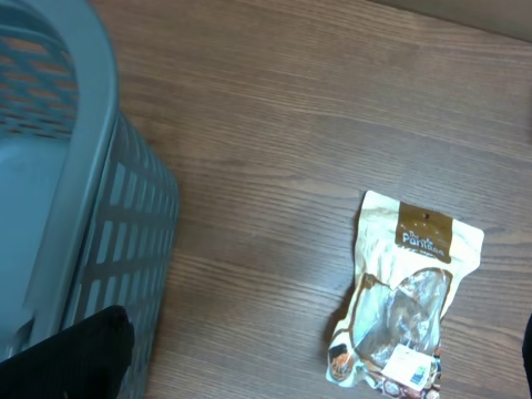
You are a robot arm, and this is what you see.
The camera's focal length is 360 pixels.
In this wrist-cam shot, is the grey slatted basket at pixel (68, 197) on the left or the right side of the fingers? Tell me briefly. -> That's left.
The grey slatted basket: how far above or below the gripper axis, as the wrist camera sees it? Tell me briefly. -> Should be 5 mm up.
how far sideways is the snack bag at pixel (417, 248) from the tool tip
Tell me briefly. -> Probably 122 mm right.
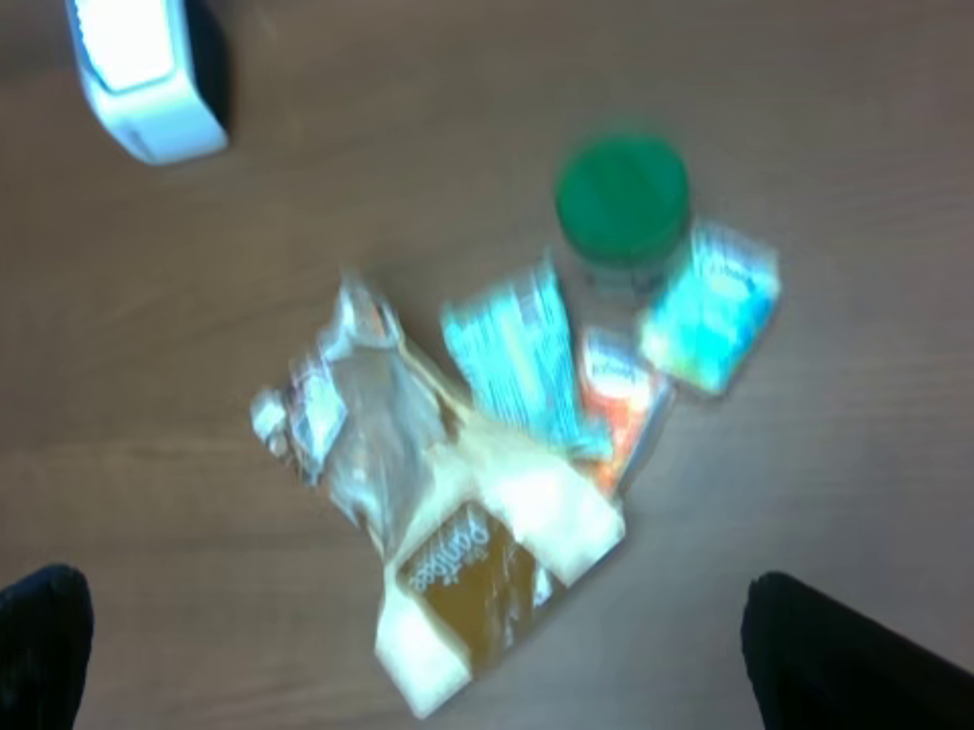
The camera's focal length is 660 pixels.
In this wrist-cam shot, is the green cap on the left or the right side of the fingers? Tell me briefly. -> That's right.
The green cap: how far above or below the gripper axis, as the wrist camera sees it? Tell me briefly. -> Should be 16 mm up.
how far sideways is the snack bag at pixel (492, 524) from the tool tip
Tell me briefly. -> Probably 29 mm right.
